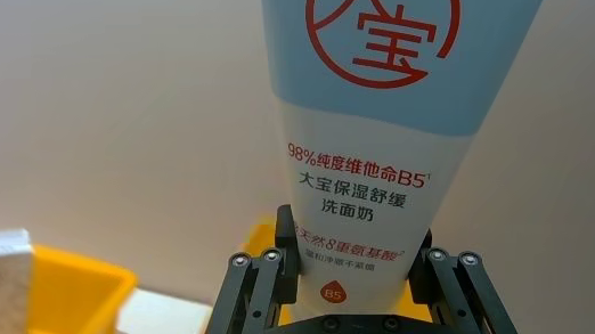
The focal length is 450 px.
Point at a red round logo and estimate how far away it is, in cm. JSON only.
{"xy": [389, 58], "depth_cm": 11.0}
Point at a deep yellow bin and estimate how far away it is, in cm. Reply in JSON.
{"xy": [80, 292], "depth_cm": 35.7}
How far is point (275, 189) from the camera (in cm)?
43.7
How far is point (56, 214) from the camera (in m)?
0.444
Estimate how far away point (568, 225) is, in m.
0.446
